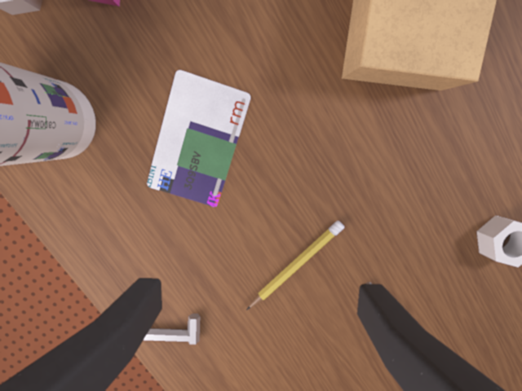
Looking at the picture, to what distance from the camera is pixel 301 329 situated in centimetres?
25.0

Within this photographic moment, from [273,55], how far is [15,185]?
20.9 centimetres

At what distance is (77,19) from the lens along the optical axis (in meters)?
0.201

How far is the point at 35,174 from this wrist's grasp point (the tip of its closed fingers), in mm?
202

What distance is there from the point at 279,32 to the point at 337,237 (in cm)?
15.4

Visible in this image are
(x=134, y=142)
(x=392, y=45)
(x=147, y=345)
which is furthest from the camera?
(x=147, y=345)

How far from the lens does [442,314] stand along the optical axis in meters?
0.252

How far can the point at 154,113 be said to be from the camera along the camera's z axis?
0.214 meters

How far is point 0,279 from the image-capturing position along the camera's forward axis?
99.0cm

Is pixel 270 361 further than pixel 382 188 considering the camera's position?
Yes

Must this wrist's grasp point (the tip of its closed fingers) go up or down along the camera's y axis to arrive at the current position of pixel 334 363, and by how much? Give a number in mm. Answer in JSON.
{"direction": "down", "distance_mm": 105}

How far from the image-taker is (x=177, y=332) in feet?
0.787

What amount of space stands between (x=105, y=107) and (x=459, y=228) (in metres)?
0.281

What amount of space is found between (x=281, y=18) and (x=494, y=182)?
0.659 ft

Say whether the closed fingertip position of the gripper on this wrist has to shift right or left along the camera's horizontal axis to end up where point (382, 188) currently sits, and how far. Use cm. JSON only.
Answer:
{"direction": "right", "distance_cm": 9.3}

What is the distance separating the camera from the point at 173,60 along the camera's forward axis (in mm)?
208

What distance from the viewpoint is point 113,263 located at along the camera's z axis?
0.234 m

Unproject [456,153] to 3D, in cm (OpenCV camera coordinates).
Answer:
(14.7, -3.2, 22.7)

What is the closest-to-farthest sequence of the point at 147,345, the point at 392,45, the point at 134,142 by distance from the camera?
the point at 392,45 < the point at 134,142 < the point at 147,345

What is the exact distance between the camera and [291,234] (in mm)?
234

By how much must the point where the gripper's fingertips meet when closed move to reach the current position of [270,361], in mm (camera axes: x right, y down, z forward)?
(8, 102, 143)

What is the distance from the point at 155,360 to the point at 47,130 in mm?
195

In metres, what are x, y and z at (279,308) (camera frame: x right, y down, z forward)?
(0.015, 0.092, 0.245)

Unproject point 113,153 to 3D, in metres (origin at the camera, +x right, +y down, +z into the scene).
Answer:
(-0.107, -0.030, 0.218)

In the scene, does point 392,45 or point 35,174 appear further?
point 35,174

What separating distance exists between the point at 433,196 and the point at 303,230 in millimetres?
103
